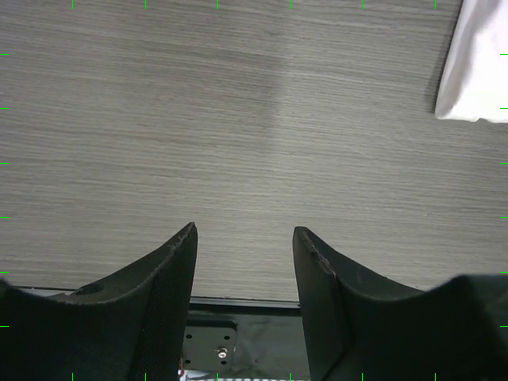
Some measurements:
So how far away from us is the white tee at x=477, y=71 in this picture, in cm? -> 22.5 cm.
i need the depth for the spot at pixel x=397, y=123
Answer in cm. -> 25.2 cm.
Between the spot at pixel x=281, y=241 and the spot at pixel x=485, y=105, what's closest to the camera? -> The spot at pixel x=485, y=105.
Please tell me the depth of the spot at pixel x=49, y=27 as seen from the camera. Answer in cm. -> 20.7 cm.
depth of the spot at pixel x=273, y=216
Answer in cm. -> 28.2 cm.
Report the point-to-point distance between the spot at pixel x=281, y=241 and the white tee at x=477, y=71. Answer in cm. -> 20.4 cm.
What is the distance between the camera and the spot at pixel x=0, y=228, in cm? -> 26.9 cm.
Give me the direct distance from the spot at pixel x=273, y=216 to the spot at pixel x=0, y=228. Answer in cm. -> 24.0 cm.
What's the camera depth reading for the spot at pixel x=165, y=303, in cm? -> 9.1 cm.
